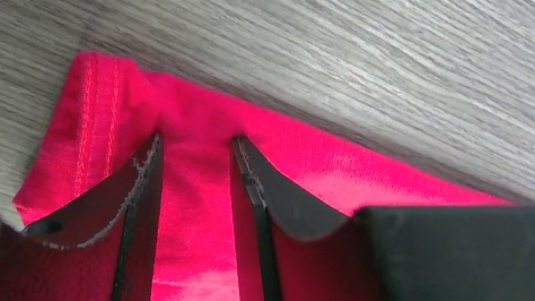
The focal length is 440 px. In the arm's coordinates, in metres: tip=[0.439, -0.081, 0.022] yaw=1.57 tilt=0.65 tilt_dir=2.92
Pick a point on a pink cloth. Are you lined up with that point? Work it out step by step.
Pink cloth: at (191, 272)
Where the gripper would land if it went straight down: (197, 143)
Error right in the picture ≈ -0.003 m
Error up in the picture ≈ -0.052 m
Picture right, in the arm's axes = (cos(yaw), sin(yaw)) = (cos(1.57), sin(1.57)) = (0.001, 1.000)
Picture up, in the arm's axes = (-sin(yaw), cos(yaw)) = (-1.000, 0.001)
Move = error right × picture right + error up × picture up = -0.003 × (0.001, 1.000) + (-0.052) × (-1.000, 0.001) = (0.052, -0.003) m
Target = tip + move = (0.439, -0.081) + (0.052, -0.003) = (0.491, -0.084) m
Distance to move = √(0.052² + (-0.003)²) = 0.052 m
Lined up (within 0.02 m)? 0.052 ≥ 0.02, so no
